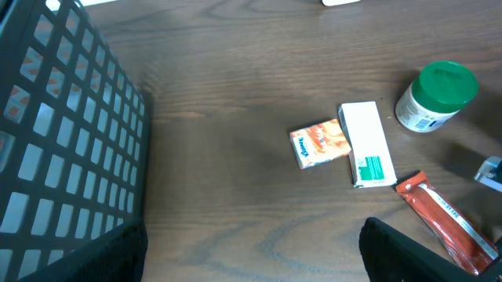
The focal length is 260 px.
Work out how far left or right the green cap is from the claw. Give it in centimeters.
23.8 cm right.
What depth does the camera see the red snack packet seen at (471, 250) at, in centimeters?
Approximately 30.5 cm.
Is the separation between the white box seen at (373, 173) and the tool tip below 38 cm? Reply YES or NO.
YES.
